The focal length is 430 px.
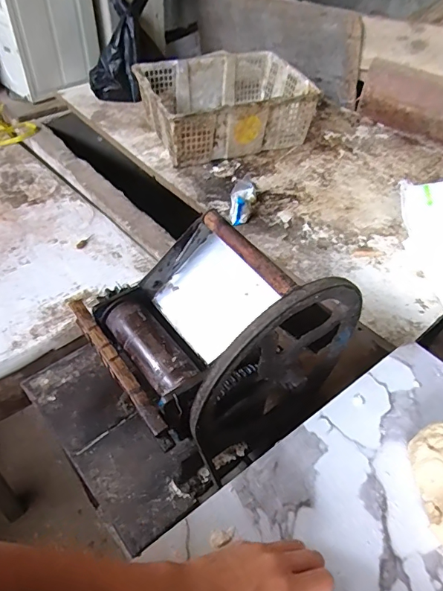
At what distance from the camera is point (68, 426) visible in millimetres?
702

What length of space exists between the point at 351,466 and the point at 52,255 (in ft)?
2.686

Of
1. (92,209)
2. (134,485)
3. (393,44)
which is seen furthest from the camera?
(393,44)

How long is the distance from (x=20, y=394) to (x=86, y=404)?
226 millimetres

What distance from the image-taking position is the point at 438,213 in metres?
0.935

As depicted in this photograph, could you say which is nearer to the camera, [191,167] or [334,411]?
[334,411]

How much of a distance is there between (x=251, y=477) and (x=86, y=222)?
0.852 m

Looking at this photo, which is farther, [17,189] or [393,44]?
[393,44]

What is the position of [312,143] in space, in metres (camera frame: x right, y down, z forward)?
(0.286, -0.478, 1.361)

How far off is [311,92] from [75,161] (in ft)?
2.373

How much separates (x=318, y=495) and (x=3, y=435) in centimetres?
116.1

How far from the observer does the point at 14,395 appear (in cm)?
86.4

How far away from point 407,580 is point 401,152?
1246 mm

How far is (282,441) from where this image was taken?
0.465m

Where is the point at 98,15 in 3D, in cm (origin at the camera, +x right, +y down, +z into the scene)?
(-44.2, -100.6, 155.7)

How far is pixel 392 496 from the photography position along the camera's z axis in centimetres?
42.6

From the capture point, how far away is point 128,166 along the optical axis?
1.626 meters

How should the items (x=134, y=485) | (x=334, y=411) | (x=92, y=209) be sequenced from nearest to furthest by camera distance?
(x=334, y=411), (x=134, y=485), (x=92, y=209)

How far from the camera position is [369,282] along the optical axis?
0.947m

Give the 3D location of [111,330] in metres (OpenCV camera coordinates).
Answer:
(-0.143, 0.046, 0.565)

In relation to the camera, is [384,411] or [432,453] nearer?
[432,453]

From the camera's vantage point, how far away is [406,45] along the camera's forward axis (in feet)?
4.335

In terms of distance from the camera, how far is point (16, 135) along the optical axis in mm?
1385
